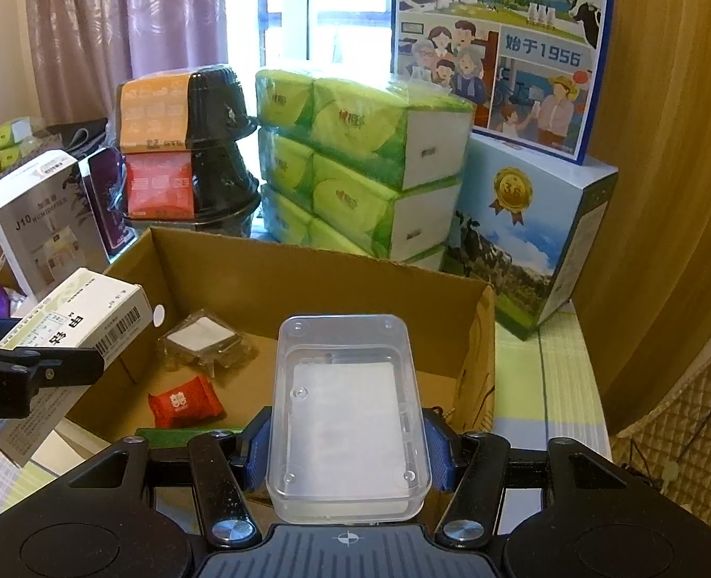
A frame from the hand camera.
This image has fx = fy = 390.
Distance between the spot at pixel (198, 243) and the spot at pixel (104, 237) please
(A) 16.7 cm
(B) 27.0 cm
(B)

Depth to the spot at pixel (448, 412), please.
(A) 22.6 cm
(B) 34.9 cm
(B)

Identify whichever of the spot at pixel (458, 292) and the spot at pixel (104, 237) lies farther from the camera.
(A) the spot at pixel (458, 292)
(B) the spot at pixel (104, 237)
(B)

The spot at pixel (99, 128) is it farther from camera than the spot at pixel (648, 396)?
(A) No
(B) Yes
(B)

